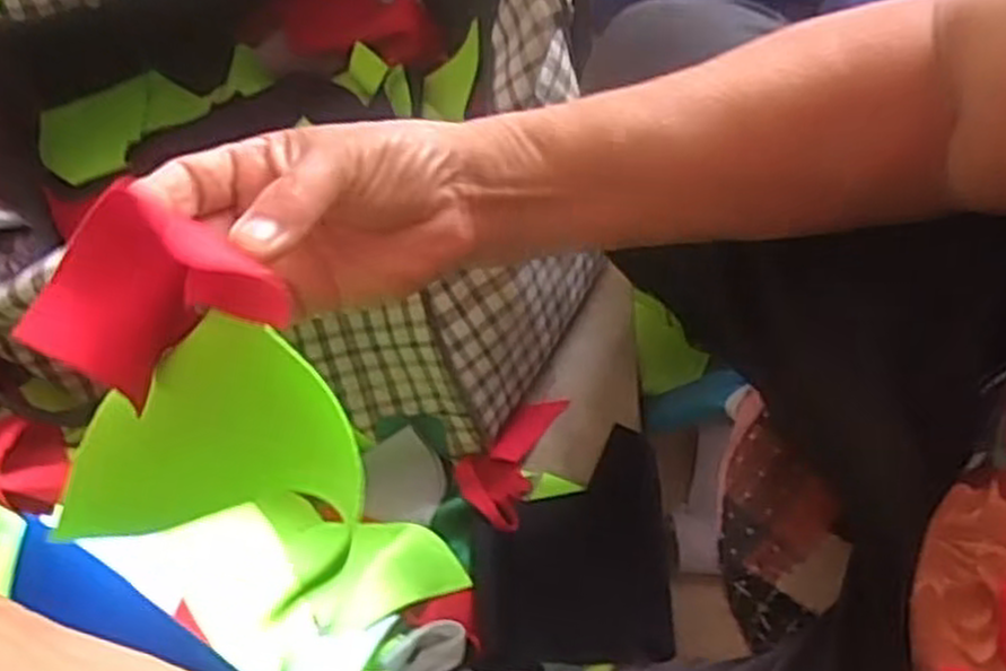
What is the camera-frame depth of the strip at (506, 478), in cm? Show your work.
Opposite edges: (559, 400), (503, 531)
Actual size across the view ≈ 10.5 cm
Size in pixels = √((559 − 503)² + (531 − 400)²) = 142 px
Focal length ≈ 900 px
Depth = focal length × actual size / size in pixels = 900 × 10.5 / 142 = 66.5 cm
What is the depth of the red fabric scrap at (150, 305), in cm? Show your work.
Opposite edges: (87, 210), (285, 326)
Actual size across the view ≈ 7.5 cm
Size in pixels = √((285 − 87)² + (326 − 210)²) = 229 px
Depth = focal length × actual size / size in pixels = 900 × 7.5 / 229 = 29.5 cm
